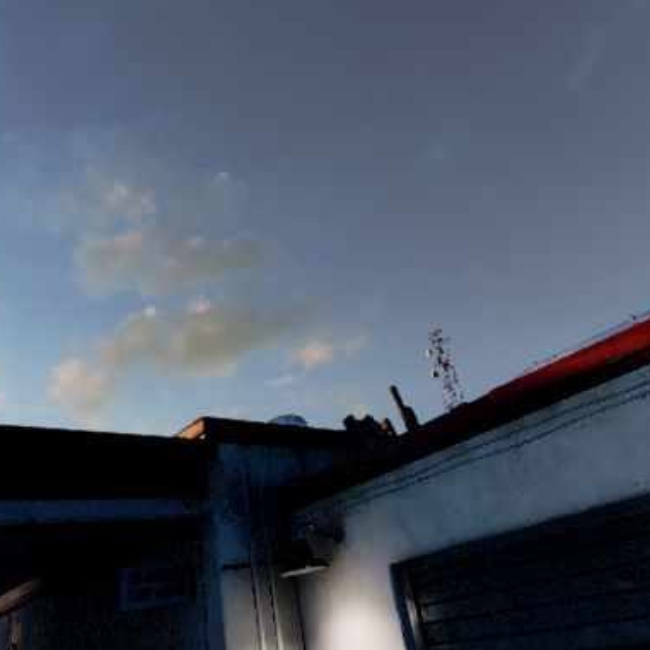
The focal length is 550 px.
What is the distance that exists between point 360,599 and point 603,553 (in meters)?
2.31

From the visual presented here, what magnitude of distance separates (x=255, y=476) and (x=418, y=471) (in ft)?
6.84

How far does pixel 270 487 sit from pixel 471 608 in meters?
2.51

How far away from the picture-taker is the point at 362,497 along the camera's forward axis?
5.16 metres

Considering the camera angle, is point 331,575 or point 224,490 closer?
point 331,575

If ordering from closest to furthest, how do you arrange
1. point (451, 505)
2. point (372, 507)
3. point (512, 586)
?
point (512, 586) → point (451, 505) → point (372, 507)

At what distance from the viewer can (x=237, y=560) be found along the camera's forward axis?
17.5 feet

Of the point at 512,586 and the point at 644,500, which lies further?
the point at 512,586

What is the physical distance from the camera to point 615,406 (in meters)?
3.59

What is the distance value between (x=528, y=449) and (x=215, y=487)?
126 inches

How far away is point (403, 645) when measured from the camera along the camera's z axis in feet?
14.5

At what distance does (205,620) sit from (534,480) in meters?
3.46

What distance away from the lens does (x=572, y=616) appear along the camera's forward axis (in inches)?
142

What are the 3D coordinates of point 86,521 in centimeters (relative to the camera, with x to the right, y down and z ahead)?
(-202, 171, 466)

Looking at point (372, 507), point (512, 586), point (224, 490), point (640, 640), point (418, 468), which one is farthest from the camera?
point (224, 490)

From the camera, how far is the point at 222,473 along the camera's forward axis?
5730 mm

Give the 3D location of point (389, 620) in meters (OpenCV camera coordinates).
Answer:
(0.59, 2.66, 4.60)

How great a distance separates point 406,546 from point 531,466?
141 cm

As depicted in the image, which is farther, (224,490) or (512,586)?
(224,490)

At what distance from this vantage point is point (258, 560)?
5484 mm

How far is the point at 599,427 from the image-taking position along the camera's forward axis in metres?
3.64

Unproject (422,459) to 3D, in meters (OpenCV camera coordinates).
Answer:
(0.88, 1.24, 4.72)

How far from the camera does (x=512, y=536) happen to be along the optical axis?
403 cm
